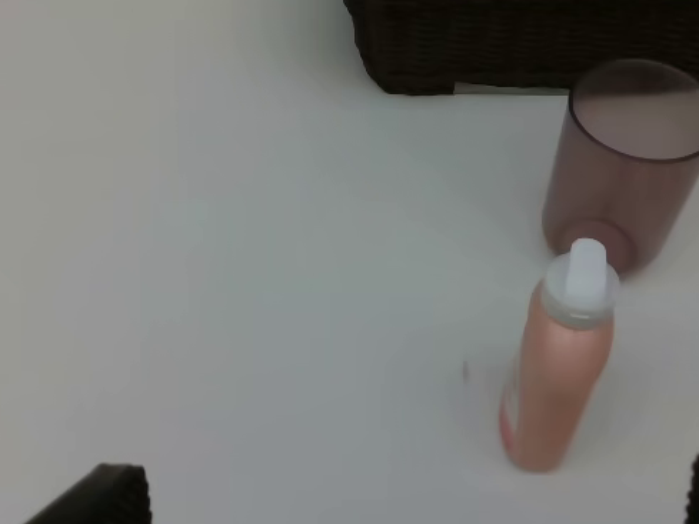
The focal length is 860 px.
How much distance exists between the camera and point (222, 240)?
47.3 centimetres

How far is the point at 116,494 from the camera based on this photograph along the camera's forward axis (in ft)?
0.36

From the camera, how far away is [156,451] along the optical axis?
1.308ft

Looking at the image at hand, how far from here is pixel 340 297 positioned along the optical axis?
45.1cm

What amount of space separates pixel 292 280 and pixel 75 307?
0.11 m

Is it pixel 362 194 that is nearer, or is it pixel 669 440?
pixel 669 440

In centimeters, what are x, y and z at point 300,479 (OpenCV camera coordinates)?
(-2.2, 9.8, 39.1)

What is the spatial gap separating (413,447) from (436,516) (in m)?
0.03

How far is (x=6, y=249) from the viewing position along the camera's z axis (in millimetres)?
468

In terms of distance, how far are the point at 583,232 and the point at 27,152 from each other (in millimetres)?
315

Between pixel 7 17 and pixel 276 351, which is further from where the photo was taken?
pixel 7 17

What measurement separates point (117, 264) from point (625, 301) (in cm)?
26.7

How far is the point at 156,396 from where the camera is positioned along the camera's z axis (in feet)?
1.36

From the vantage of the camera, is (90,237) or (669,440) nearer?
(669,440)

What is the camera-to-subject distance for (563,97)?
1.784ft

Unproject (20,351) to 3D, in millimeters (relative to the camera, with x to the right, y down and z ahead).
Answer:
(-158, 44, 431)

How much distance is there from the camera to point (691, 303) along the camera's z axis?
450mm
